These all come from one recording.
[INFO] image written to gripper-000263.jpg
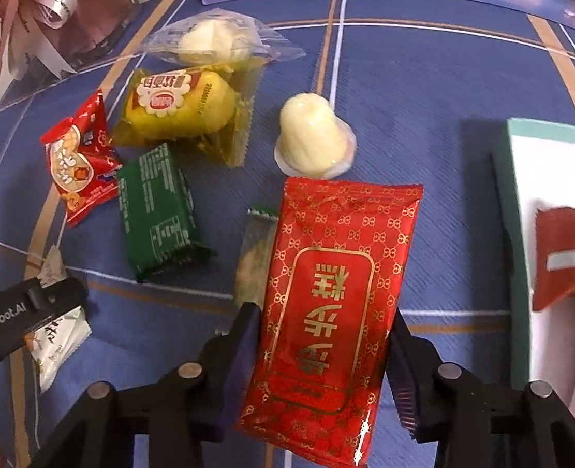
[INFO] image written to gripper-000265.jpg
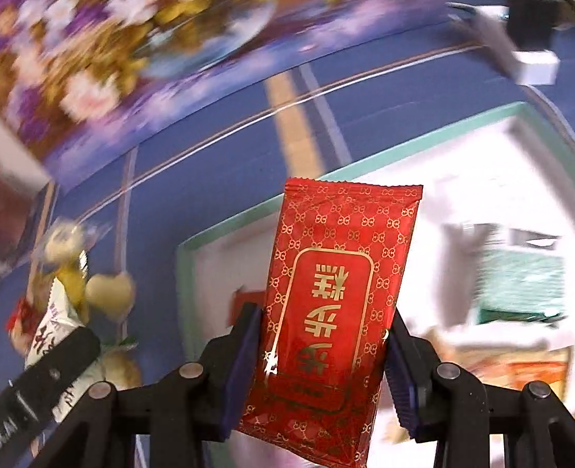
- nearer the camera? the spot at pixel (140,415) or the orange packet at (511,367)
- The spot at pixel (140,415).
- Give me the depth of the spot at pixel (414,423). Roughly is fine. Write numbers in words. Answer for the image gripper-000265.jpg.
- Six centimetres.
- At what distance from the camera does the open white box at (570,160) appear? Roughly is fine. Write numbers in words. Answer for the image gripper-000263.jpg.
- Fourteen centimetres.
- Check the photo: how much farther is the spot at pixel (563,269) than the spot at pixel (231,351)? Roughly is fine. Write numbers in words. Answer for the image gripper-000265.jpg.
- Four centimetres.
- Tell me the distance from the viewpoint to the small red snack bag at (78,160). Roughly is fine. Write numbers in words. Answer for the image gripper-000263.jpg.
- Seventeen centimetres.
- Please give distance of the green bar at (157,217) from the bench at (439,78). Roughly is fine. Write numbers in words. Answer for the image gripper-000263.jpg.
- Twenty centimetres.
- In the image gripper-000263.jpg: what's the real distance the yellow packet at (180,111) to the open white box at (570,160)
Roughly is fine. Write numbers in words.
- Twenty-four centimetres.
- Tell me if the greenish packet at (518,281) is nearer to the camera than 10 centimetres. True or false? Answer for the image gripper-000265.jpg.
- False.
